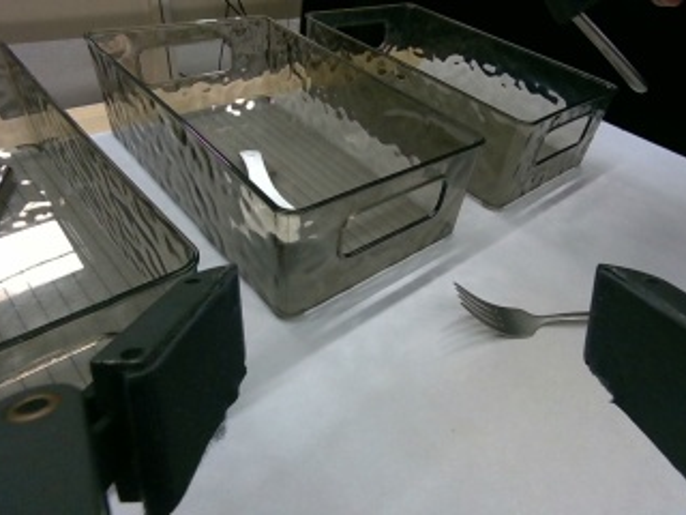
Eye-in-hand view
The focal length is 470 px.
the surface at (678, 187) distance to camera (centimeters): 42.1
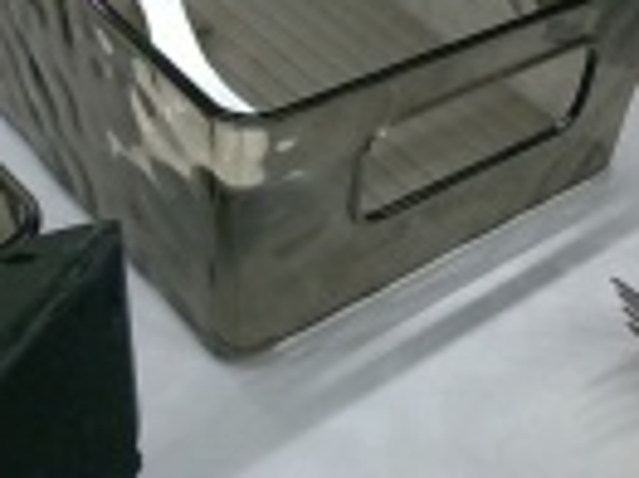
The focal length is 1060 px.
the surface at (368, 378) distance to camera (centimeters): 26.7
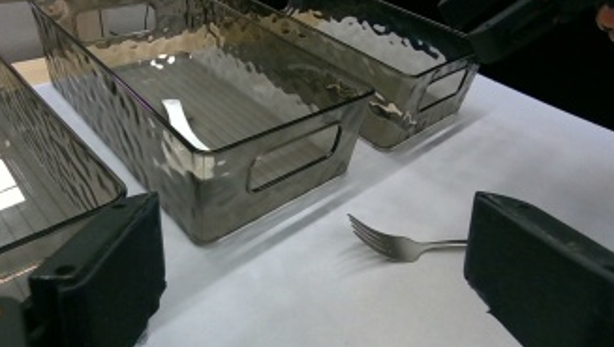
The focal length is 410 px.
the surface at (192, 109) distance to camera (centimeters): 37.8
